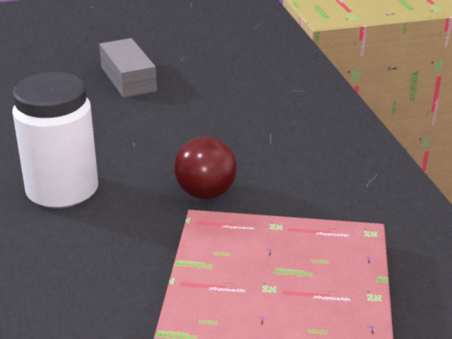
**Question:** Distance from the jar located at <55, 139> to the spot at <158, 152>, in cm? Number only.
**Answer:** 14.9

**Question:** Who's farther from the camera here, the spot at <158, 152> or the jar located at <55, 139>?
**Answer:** spot at <158, 152>

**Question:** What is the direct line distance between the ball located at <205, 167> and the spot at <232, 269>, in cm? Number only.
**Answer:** 11.6

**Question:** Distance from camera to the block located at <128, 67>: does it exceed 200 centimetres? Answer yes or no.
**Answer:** No

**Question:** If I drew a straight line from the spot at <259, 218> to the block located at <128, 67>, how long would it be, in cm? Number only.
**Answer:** 30.7

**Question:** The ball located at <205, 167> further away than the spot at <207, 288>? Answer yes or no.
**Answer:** Yes

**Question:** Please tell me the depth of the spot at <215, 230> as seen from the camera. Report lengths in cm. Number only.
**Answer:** 65.8

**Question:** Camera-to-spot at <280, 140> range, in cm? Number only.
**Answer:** 82.5

